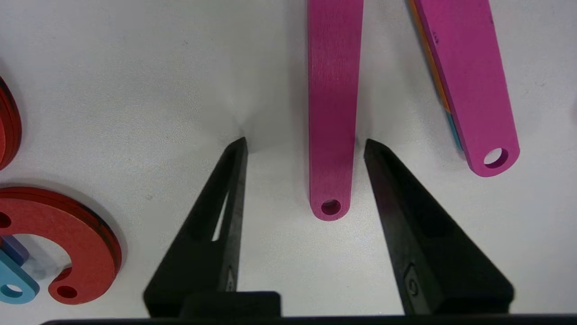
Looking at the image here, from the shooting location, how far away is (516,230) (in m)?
0.15

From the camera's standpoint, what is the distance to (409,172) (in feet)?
0.31

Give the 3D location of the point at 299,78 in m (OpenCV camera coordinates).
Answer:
(0.006, -0.031, 0.112)

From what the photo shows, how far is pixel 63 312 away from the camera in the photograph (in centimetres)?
16.7

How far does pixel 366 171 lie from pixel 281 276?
7.6 cm

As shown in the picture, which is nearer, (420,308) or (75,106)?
(420,308)

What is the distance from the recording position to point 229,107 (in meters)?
0.12

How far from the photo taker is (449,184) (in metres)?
0.14

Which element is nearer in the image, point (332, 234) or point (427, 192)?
point (427, 192)

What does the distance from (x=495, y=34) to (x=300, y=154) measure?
0.268 ft

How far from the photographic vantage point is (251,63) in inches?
4.29

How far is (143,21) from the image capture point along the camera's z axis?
10.1cm

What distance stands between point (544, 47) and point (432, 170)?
2.41 inches

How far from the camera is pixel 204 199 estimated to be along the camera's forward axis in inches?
3.44

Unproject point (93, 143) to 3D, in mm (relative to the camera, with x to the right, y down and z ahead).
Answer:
(-81, -7, 121)

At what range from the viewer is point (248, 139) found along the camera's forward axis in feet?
0.40

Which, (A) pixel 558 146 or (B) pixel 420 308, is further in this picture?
(A) pixel 558 146

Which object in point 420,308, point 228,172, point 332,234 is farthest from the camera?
point 332,234

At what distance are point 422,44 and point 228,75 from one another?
7.4cm

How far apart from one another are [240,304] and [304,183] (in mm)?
78

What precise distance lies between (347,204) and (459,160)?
0.05m

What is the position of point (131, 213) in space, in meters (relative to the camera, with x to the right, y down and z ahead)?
(-0.073, 0.025, 0.138)

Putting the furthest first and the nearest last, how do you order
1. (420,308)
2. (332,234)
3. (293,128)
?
(332,234), (293,128), (420,308)
